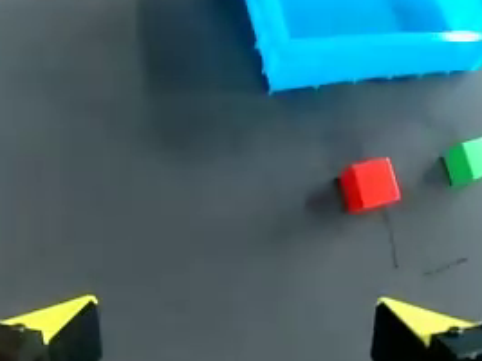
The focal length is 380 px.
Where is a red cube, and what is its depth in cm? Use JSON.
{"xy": [369, 183], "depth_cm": 24.4}
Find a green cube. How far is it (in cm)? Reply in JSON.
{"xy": [468, 161], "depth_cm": 25.5}
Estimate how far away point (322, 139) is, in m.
0.280
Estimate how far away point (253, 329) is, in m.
0.239
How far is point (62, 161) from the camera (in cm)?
26.2
